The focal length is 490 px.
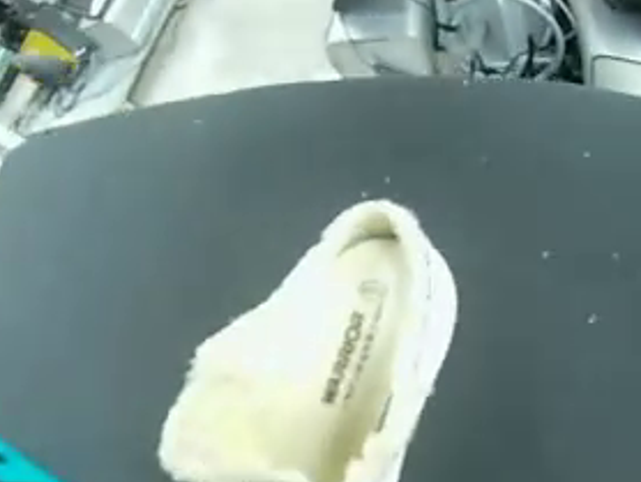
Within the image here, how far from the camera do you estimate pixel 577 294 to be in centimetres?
24.6

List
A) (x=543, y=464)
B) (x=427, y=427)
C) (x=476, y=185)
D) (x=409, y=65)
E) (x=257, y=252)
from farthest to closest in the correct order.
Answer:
(x=409, y=65) → (x=257, y=252) → (x=476, y=185) → (x=427, y=427) → (x=543, y=464)

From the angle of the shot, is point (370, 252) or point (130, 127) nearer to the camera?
point (370, 252)

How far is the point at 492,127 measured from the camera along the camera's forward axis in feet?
1.01

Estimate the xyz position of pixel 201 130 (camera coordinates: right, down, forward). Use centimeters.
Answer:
(-9.8, -10.0, 41.7)

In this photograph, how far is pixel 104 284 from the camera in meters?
0.39

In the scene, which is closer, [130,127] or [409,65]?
[130,127]

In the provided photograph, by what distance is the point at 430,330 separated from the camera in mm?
220

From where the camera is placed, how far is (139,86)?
1.81 meters

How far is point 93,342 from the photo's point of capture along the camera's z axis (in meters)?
0.36

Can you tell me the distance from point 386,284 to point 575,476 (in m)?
0.14

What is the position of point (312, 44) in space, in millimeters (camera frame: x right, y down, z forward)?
(11, -643, 1515)

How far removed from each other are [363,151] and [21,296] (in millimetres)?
367

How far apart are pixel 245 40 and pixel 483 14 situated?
934mm

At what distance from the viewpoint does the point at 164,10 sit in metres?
1.85

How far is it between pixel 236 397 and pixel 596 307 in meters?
0.20

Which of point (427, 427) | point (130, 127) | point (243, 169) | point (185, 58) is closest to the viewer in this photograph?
point (427, 427)

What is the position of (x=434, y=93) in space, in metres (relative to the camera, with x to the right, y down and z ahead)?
(0.086, -0.109, 0.338)

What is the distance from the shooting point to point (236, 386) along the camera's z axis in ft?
0.67

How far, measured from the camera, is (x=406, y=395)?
17.3cm

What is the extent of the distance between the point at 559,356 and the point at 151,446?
0.27 meters

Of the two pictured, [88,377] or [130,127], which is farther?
[130,127]

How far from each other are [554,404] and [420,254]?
0.10 metres
